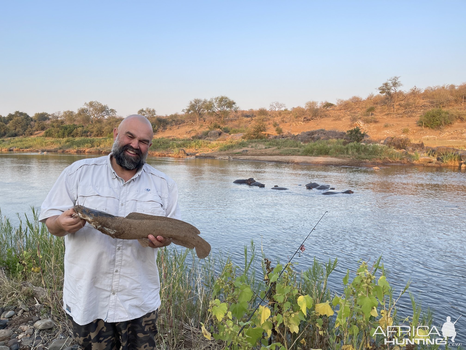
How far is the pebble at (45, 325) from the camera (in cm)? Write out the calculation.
Endpoints: (33, 325), (54, 323)
True size ≈ 18.4 cm
Size in the image = √((54 − 33)² + (325 − 323)²) = 21 px
Focal length ≈ 340 px
Depth = focal length × true size / size in the image = 340 × 18.4 / 21 = 297.9 cm
